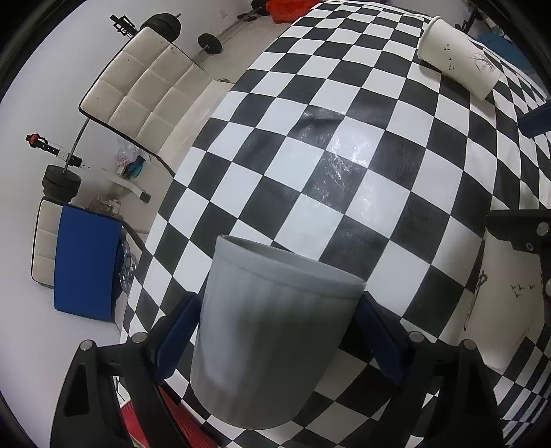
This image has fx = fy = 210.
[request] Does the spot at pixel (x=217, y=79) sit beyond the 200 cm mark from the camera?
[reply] no
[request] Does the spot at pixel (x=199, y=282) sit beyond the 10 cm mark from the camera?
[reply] yes
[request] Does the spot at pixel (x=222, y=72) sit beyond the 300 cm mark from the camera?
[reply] no
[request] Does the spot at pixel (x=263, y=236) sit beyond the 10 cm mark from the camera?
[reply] yes
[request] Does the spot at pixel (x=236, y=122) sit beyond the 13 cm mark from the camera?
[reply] yes
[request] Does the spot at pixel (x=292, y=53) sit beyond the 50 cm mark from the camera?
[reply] no
